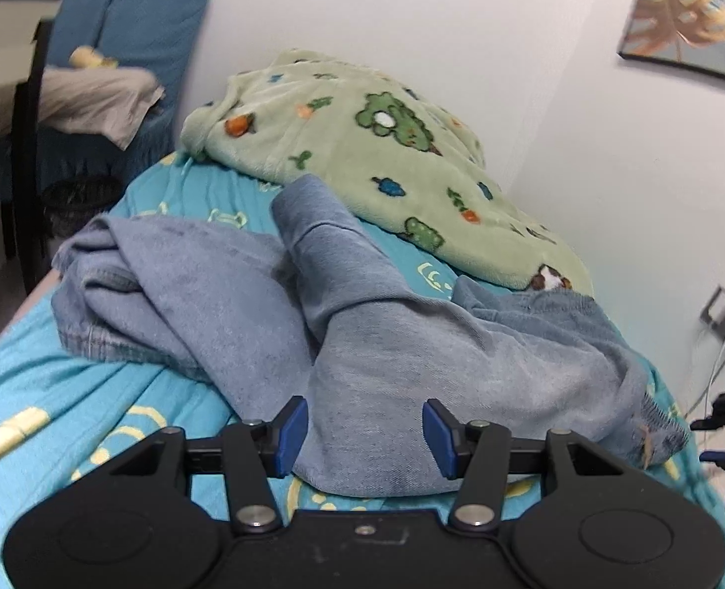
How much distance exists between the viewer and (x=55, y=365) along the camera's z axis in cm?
19.4

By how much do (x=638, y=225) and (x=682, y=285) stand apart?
8.43 inches

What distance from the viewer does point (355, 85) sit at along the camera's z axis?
718 mm

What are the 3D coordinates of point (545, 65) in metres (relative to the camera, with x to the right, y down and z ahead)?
(0.669, -0.865, 1.062)

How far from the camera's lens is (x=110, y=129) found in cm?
60.3

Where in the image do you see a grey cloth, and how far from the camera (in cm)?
[99,99], 58.3 cm

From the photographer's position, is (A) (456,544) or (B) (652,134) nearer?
(A) (456,544)

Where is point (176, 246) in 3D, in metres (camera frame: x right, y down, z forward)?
(-0.160, -0.044, 0.290)

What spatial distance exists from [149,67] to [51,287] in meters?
0.957

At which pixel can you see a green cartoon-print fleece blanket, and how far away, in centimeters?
[368,148], 64.3 centimeters

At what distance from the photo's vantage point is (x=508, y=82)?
3.622ft

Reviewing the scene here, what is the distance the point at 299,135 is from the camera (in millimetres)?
615

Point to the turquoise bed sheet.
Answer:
(59, 397)

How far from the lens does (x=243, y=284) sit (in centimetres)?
29.2

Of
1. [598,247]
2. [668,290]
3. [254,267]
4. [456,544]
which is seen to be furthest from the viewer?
[598,247]

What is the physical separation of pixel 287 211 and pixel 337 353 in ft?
0.439

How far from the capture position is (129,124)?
2.075 ft

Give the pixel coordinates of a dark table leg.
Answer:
[25,178]

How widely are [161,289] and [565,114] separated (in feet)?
4.429

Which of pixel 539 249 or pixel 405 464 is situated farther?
pixel 539 249

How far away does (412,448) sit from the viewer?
0.668 feet
